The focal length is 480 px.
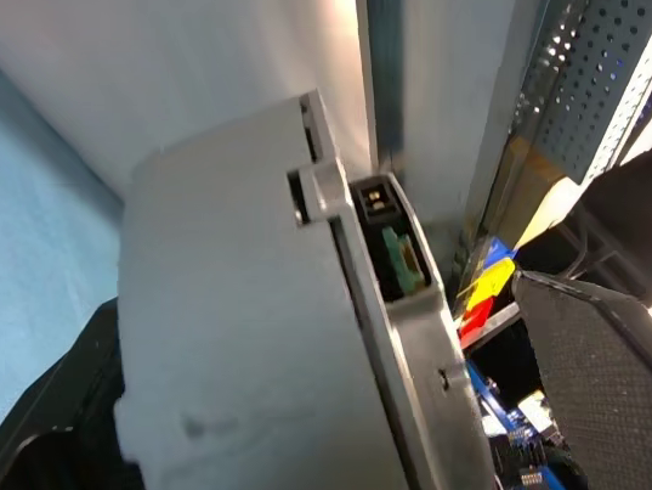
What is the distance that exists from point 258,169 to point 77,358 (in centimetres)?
3.9

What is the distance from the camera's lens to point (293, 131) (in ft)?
0.248

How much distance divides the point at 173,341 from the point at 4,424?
2.6 cm

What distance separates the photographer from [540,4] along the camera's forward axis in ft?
1.287

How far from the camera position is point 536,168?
0.547 m

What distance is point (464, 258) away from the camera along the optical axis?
76.4 cm

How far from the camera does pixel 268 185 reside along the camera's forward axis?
2.76 inches

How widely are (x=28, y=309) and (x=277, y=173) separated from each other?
28.0 cm

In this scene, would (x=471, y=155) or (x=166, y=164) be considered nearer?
(x=166, y=164)

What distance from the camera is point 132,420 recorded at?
61 mm

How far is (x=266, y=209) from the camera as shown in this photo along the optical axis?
6.8 cm

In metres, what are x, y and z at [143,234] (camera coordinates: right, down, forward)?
(-0.027, -0.002, 0.070)

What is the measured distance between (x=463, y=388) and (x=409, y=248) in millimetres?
22

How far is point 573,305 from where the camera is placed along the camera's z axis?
0.081 m

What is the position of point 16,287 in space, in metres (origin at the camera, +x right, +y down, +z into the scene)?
(-0.189, 0.026, 0.286)

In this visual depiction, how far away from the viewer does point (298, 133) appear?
0.247 feet

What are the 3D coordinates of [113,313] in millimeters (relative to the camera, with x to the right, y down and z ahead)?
(-35, 11, 79)

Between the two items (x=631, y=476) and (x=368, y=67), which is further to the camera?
(x=368, y=67)

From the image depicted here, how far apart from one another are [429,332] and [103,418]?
0.153 ft

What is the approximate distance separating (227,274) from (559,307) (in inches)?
2.36
